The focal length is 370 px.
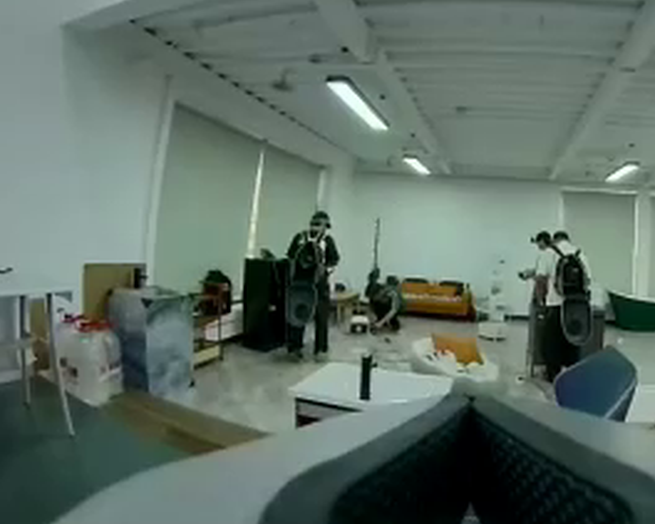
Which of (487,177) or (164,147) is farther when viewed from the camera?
(487,177)

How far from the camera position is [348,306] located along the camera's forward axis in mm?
5860

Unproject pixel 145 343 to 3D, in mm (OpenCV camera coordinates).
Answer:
(-1393, 620, 2943)

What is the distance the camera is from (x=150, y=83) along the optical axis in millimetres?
3182

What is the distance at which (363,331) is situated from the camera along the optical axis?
525.4 centimetres

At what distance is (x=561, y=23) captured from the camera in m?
1.750

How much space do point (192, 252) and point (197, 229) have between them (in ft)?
0.776

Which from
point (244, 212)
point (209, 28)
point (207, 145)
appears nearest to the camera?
point (209, 28)

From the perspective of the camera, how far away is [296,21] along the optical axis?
8.060 feet

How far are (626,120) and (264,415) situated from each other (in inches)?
173.75

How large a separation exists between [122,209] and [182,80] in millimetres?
1304

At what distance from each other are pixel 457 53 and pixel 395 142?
261.9 centimetres

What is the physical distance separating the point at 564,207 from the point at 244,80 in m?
4.459

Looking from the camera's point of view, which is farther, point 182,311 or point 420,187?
point 420,187

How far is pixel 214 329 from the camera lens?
4160 millimetres

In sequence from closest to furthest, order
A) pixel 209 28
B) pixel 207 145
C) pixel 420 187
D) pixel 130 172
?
pixel 209 28 → pixel 130 172 → pixel 207 145 → pixel 420 187

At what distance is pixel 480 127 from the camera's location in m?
4.108

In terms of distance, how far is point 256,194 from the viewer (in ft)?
16.320

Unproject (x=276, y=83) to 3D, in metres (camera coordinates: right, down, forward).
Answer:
(-0.455, -1.367, 2.850)

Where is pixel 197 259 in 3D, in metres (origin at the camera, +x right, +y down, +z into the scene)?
(-1.397, -0.013, 4.216)

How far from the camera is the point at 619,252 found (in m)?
4.187

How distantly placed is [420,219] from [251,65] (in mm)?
3231

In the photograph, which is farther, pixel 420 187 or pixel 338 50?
pixel 420 187
